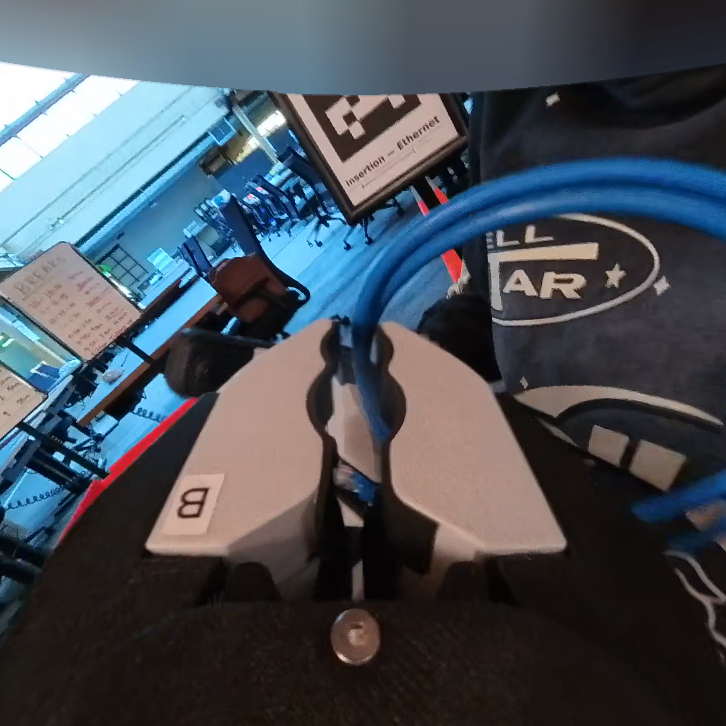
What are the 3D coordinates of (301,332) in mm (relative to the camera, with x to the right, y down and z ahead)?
(-17, -9, 116)

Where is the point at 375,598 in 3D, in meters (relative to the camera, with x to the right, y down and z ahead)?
(0.005, 0.099, 0.175)

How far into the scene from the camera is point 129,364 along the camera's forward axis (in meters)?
1.836

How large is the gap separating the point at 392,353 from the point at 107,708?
8.3 centimetres

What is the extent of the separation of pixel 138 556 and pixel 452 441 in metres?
0.057

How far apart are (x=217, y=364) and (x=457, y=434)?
0.708 feet

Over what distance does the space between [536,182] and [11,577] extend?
3.695m

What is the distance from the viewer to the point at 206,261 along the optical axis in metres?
3.388

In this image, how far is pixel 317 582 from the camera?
136 mm

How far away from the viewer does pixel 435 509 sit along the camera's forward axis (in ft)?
0.226

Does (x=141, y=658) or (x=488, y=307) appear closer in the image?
(x=141, y=658)

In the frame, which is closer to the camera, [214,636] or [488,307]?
[214,636]

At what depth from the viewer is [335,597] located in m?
0.149

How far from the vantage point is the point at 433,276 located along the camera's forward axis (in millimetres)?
2427

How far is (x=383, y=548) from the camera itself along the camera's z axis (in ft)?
0.437

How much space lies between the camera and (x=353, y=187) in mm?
688

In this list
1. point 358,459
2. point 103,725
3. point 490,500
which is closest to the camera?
point 103,725

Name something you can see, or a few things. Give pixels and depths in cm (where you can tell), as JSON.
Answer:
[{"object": "blue ethernet cord", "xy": [611, 181]}, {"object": "framed marker sign", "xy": [379, 147], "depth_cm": 65.0}]
